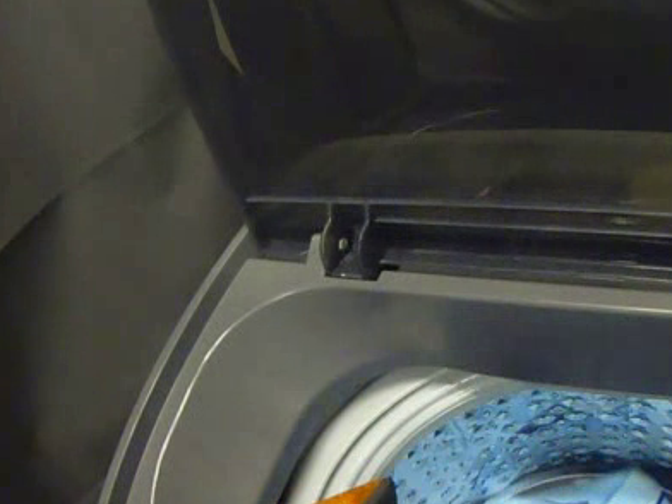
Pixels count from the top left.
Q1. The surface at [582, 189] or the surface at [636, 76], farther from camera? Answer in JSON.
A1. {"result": "surface at [582, 189]"}

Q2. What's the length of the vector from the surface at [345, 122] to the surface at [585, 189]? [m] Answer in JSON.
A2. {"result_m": 0.111}

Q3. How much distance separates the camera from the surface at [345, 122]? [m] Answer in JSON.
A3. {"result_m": 0.248}

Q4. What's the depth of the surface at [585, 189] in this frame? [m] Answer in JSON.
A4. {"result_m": 0.219}

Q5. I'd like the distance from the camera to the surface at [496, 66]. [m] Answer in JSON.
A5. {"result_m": 0.197}

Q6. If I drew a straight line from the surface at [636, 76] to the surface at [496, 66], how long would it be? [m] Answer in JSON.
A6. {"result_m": 0.053}

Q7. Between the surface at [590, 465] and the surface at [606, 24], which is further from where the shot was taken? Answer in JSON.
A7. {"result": "surface at [590, 465]"}

